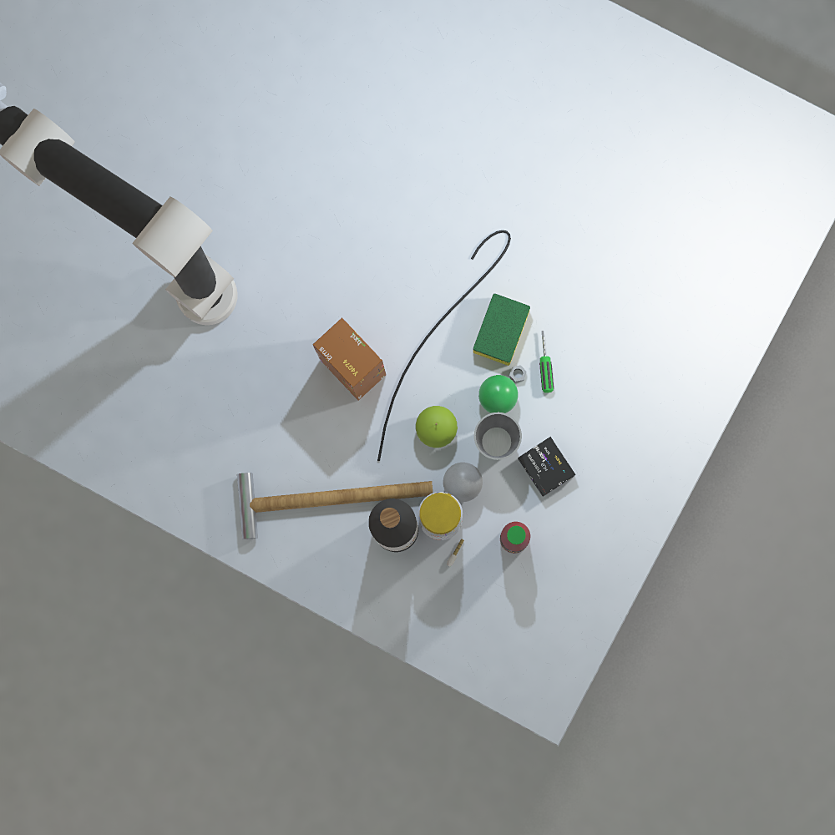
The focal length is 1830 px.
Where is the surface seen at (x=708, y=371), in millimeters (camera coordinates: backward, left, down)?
(-3110, -494, -77)

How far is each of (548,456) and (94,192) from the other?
0.90 m

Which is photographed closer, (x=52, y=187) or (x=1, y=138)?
(x=1, y=138)

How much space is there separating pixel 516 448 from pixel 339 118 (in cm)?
66.7

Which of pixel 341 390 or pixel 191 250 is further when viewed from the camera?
pixel 341 390

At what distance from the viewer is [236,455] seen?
3.11m

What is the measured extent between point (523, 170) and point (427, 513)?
63.7 centimetres

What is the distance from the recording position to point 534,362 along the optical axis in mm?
3118

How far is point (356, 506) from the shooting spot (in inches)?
121.82

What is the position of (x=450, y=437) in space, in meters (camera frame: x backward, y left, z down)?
(-3.056, -0.055, 0.034)

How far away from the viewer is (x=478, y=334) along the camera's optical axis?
121.56 inches

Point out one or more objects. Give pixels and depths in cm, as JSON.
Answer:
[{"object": "screwdriver", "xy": [546, 370], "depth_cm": 309.7}, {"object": "ball", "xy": [463, 481], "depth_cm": 302.9}]

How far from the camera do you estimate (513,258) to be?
3.14 m

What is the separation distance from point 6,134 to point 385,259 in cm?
70.8

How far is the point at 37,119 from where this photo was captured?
272.0 centimetres

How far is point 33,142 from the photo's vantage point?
2.71m

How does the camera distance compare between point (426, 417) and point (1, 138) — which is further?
point (426, 417)

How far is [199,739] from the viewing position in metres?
3.88
